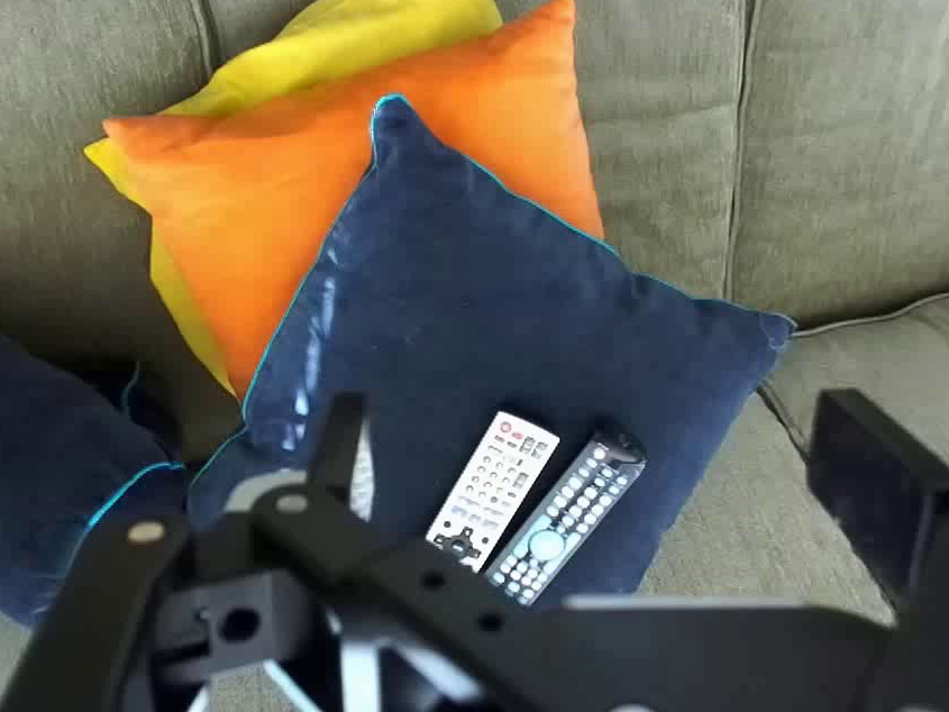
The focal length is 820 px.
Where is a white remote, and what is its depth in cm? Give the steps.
Location: (516, 446)
Endpoints: (462, 471), (519, 506)
Size in the image = sqrt((519 - 462)**2 + (506 - 471)**2) = 67 px
True size ~ 5.1 cm
Depth = focal length * true size / size in the image = 820 * 5.1 / 67 = 62.4 cm
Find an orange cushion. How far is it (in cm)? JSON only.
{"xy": [246, 176], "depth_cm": 66.1}
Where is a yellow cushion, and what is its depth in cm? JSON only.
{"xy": [420, 8], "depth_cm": 73.0}
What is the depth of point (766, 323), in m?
0.722
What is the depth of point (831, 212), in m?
1.037
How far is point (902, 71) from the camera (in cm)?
97.1
